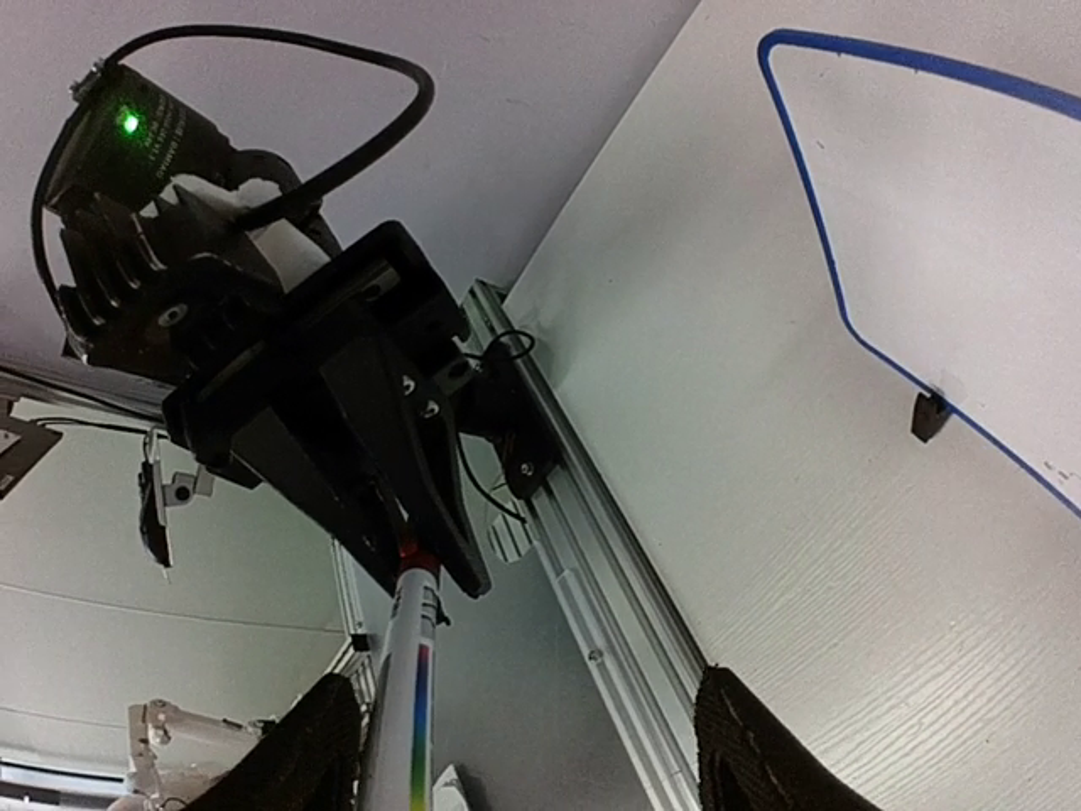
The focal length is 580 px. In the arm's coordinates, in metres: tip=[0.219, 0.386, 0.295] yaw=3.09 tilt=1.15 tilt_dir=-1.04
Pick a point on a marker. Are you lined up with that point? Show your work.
Marker: pixel (407, 710)
Where the gripper would land if lowered vertically: (931, 619)
Offset right in the image ≈ -0.010 m
Offset up in the image ≈ -0.003 m
Image right, in the arm's axes = (cos(yaw), sin(yaw)) = (cos(3.09), sin(3.09)) = (-0.999, 0.052)
Image up, in the arm's axes = (-sin(yaw), cos(yaw)) = (-0.052, -0.999)
Move = offset right × image right + offset up × image up = -0.010 × (-0.999, 0.052) + (-0.003) × (-0.052, -0.999) = (0.010, 0.002) m
New position = tip + move = (0.219, 0.386) + (0.010, 0.002) = (0.229, 0.388) m
Distance to move = √(0.010² + 0.002²) = 0.010 m
Lined up (within 0.02 m)? 0.010 < 0.02, so yes
